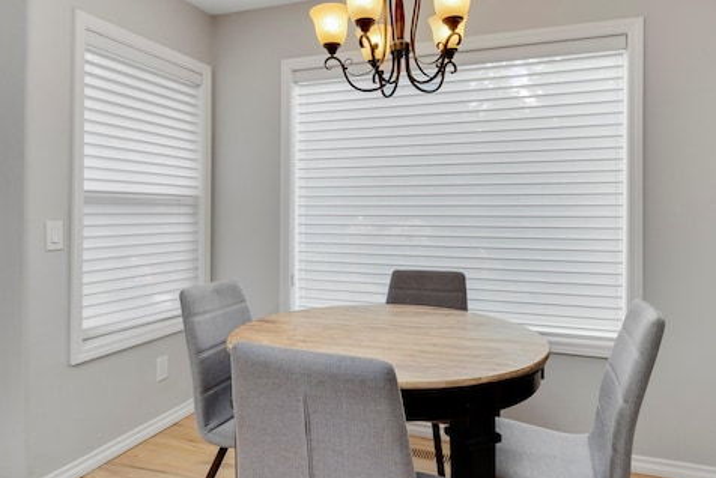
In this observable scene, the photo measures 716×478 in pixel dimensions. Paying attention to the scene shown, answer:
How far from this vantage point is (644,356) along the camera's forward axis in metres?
1.42

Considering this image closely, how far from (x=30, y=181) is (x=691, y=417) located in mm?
3207

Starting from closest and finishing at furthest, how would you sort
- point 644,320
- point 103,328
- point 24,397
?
point 644,320
point 24,397
point 103,328

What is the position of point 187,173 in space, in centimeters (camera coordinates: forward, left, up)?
(314, 108, 42)

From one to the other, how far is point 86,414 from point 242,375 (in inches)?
70.6

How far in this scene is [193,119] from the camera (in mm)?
3176

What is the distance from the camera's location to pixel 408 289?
256 centimetres

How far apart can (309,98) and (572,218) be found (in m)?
1.69

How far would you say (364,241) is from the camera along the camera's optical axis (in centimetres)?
302

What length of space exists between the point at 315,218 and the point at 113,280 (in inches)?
46.7

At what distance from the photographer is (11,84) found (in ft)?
7.03

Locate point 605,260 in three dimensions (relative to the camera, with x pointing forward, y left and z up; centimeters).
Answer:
(257, -125, -11)

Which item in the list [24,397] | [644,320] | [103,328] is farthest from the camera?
[103,328]

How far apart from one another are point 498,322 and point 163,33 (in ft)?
8.02

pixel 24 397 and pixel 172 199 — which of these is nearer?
pixel 24 397

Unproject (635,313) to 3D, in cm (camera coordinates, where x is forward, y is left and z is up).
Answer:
(167, -91, -24)

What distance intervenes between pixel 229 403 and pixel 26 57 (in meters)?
1.71

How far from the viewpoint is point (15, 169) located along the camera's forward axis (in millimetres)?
2147

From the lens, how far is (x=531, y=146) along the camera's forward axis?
266cm

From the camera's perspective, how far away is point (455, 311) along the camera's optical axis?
7.32ft

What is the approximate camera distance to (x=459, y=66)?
2737 mm

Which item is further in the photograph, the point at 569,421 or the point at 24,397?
the point at 569,421

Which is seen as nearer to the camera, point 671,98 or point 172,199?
point 671,98
